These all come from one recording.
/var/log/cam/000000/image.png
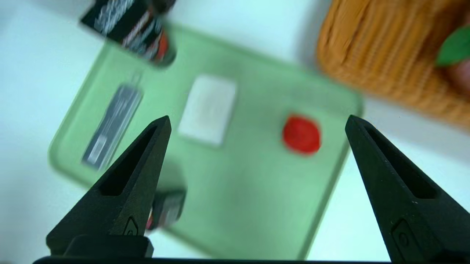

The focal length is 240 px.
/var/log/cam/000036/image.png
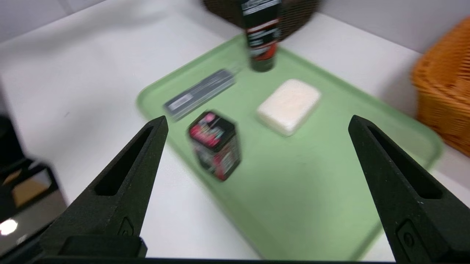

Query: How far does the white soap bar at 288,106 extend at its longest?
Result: About 3.5 in
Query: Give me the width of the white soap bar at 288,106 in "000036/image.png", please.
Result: About 2.5 in
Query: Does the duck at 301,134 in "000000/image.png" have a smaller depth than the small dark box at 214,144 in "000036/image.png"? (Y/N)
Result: N
